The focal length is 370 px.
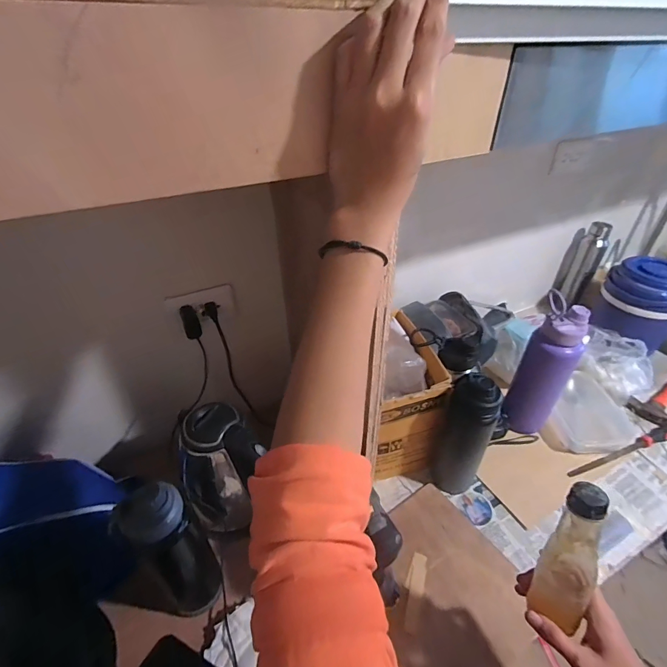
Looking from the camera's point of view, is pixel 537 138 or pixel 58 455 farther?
pixel 537 138

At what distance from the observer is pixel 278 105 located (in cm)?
25.0

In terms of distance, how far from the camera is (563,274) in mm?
1142

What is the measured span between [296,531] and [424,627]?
0.466m

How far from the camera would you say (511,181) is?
3.664 feet

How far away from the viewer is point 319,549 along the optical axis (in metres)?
0.225

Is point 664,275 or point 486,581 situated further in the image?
point 664,275

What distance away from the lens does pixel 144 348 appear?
0.796 m

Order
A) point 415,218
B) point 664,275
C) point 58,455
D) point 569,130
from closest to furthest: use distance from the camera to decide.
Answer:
point 58,455, point 664,275, point 569,130, point 415,218

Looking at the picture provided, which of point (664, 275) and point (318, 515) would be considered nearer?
point (318, 515)

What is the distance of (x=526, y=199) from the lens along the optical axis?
3.677 ft

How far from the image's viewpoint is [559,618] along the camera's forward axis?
0.394 metres

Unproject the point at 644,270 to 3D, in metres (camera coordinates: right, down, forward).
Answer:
(0.764, -0.154, 0.917)

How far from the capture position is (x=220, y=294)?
2.222ft

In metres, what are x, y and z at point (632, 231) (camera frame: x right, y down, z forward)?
(0.998, -0.339, 1.248)

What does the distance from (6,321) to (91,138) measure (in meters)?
0.570

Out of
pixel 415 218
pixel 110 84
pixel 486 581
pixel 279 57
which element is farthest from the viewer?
pixel 415 218

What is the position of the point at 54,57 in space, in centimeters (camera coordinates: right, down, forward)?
(-14.5, -14.4, 19.5)

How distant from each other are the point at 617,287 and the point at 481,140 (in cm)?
84.8

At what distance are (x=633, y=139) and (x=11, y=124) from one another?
1.434 meters

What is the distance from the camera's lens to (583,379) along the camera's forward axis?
34.10 inches

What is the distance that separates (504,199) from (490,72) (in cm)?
94.2

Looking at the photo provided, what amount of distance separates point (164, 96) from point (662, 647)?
2.050 metres
